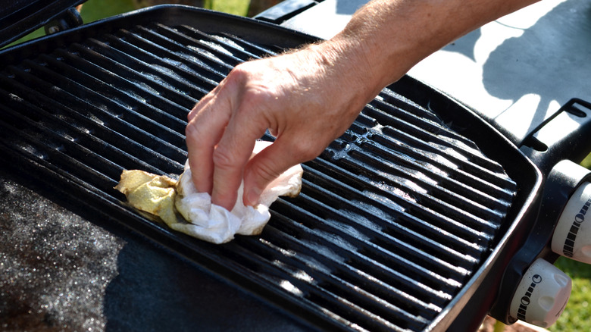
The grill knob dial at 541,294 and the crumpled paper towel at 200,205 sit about 32 centimeters from each other.
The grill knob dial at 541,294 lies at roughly 81 centimeters from the camera.
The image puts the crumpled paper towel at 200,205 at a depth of 75 centimeters.
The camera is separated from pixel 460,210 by 81 centimeters.
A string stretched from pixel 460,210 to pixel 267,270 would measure 20 centimeters.
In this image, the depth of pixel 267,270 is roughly 73 centimeters.
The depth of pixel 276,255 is 75 centimeters.
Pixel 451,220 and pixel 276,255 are 17 centimeters apart.
